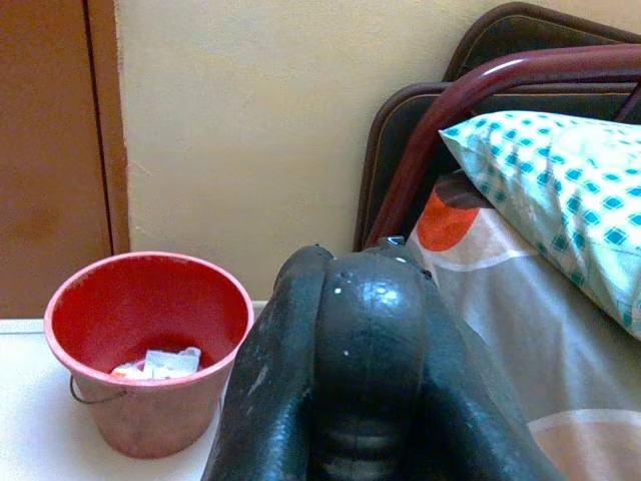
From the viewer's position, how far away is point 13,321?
0.858 metres

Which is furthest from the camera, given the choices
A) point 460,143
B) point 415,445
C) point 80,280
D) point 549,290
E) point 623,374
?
point 80,280

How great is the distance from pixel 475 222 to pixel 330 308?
53.3 centimetres

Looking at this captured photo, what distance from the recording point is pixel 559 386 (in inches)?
16.42

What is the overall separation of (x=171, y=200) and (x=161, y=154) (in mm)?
97

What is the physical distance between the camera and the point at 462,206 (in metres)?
0.576

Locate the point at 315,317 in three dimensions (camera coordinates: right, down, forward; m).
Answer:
(-0.001, 0.013, 0.065)

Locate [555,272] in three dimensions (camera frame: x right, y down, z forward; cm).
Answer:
(26.3, 4.3, 45.8)

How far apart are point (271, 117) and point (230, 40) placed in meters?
0.135

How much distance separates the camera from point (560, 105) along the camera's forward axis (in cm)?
62.1

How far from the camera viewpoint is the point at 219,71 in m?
0.631

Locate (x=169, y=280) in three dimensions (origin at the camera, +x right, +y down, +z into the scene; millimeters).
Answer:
(-284, 86, 759)

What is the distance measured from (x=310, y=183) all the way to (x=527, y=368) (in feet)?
1.596

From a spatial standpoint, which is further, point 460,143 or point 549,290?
point 460,143

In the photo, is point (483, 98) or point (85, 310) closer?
point (483, 98)

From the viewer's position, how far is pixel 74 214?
0.750 metres

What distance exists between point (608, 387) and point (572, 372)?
0.103ft

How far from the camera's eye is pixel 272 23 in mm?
601

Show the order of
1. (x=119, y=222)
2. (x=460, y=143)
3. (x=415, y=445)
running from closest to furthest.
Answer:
(x=415, y=445), (x=460, y=143), (x=119, y=222)

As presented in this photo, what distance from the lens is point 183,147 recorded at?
2.302 feet

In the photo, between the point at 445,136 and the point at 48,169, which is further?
the point at 48,169

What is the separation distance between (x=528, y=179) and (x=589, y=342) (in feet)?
0.622

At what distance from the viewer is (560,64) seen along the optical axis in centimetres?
59.3
